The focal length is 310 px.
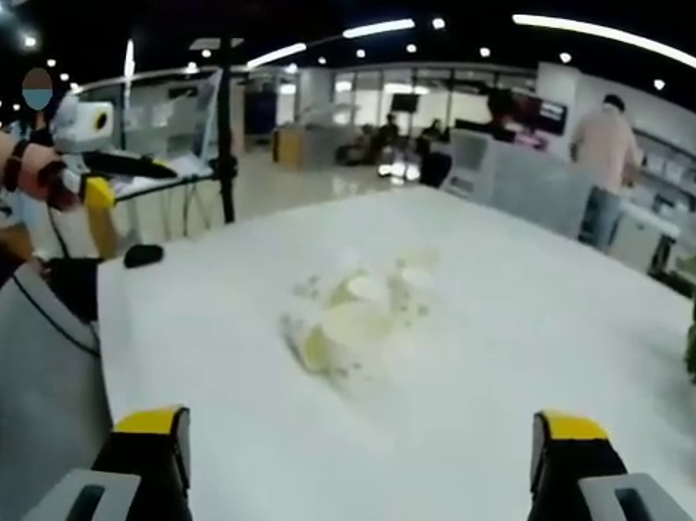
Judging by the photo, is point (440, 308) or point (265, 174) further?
point (265, 174)

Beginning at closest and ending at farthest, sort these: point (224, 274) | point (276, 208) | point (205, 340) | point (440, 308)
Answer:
point (205, 340)
point (440, 308)
point (224, 274)
point (276, 208)

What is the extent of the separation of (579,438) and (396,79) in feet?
19.72

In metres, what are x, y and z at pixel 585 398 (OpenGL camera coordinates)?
(0.315, -0.180, -0.293)

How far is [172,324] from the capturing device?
0.41 m

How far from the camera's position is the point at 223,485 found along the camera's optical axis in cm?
20.7

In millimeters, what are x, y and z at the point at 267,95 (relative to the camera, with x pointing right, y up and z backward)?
(-1516, 3097, -5113)

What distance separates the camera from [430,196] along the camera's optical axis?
1.14 m

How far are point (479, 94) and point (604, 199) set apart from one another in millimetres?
3799

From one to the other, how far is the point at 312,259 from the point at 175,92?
19.202ft

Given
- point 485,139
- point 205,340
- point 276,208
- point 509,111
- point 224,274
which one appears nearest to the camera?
point 205,340

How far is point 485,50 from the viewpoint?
3955 mm

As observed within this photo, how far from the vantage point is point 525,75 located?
154.39 inches

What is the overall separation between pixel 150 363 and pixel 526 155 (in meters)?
1.24

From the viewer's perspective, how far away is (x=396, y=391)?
0.33m

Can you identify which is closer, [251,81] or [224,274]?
[224,274]

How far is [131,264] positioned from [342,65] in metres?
5.84

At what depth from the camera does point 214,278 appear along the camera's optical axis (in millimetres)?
526

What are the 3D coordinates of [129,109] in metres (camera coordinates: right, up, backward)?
(-3.885, 2.753, -4.037)

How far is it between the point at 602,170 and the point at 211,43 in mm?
5709

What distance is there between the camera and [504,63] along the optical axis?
407.2cm

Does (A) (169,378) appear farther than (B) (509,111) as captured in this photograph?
No

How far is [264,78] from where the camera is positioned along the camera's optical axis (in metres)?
4.97
